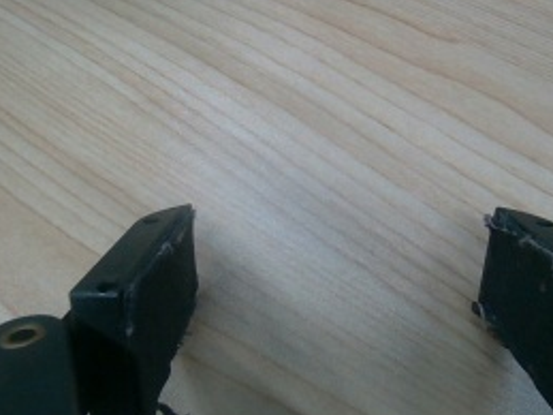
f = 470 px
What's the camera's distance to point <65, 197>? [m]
0.120 metres.
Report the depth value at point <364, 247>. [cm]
11.1 centimetres.
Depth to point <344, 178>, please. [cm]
12.1 centimetres.
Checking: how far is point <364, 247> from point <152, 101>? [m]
0.074 metres.
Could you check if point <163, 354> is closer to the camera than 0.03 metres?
No.
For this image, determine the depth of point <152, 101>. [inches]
5.4 inches.
